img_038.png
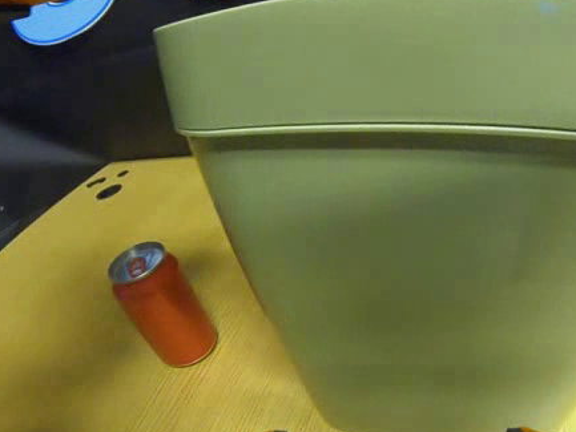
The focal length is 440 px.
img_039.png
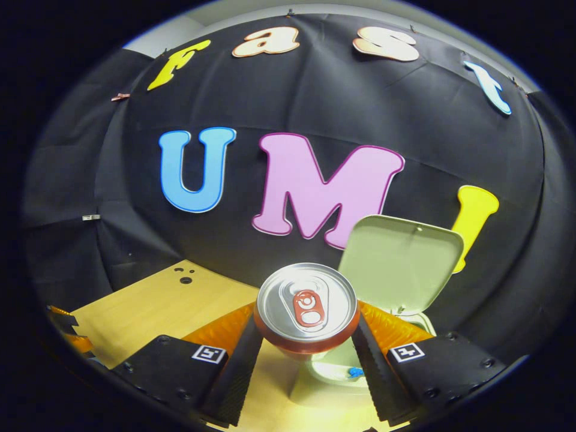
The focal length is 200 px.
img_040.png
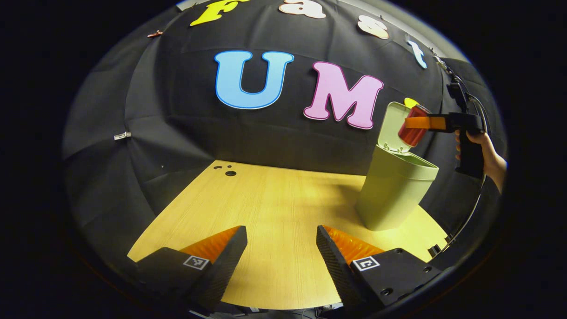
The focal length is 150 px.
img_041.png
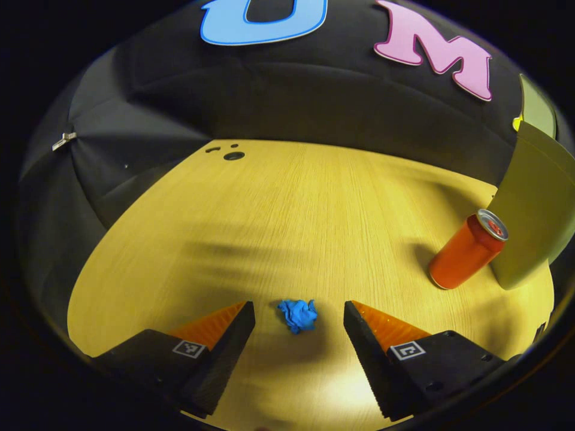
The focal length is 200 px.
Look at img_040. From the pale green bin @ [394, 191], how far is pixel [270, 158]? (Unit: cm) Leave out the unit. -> 58.3
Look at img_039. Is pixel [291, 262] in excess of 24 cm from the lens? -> yes
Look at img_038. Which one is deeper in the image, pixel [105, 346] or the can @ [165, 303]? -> pixel [105, 346]
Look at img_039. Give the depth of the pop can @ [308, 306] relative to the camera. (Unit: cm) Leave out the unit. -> 9.1
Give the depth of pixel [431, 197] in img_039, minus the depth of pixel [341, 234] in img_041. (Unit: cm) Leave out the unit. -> 10.5
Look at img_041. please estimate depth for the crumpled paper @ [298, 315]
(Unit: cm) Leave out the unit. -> 15.8
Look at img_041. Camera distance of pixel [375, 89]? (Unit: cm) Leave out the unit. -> 31.8
